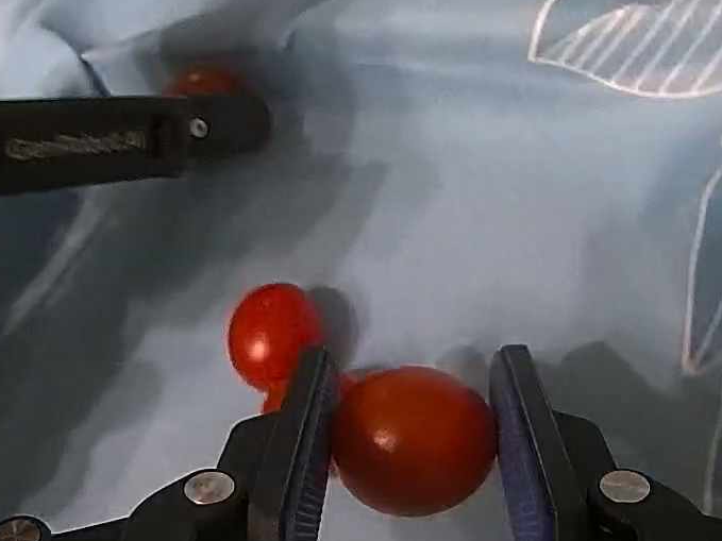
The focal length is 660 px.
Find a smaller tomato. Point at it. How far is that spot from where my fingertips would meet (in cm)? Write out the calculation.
Where the fingertips would meet: at (419, 377), depth ≈ 12.9 cm
Smaller tomato: at (271, 331), depth ≈ 16.1 cm
Ahead = object depth − fingertip depth = 16.1 − 12.9 = 3.2 cm
Right of the fingertips ≈ -3.7 cm
Down from the fingertips ≈ -0.3 cm
Distance = √(ahead² + right² + down²) = √(3.2² + (-3.7)² + (-0.3)²) = 4.9 cm
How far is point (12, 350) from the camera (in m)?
0.203
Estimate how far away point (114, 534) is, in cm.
7.1
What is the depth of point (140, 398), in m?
0.179
